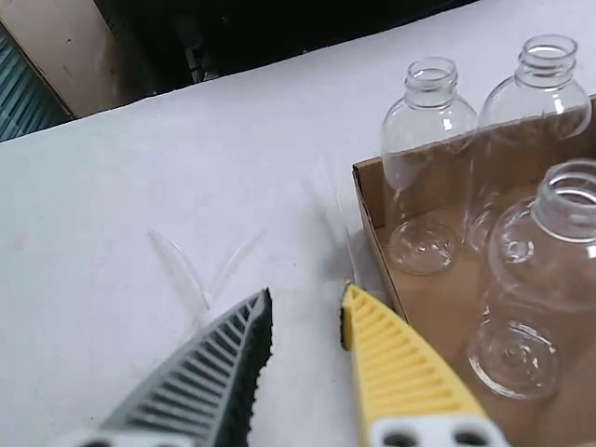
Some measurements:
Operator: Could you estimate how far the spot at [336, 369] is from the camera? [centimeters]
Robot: 21.1
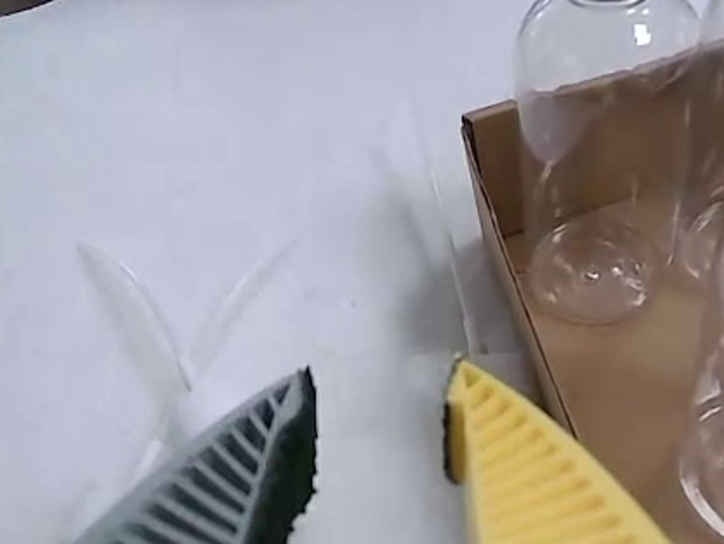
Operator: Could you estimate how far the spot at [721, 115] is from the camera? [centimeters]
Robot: 19.1
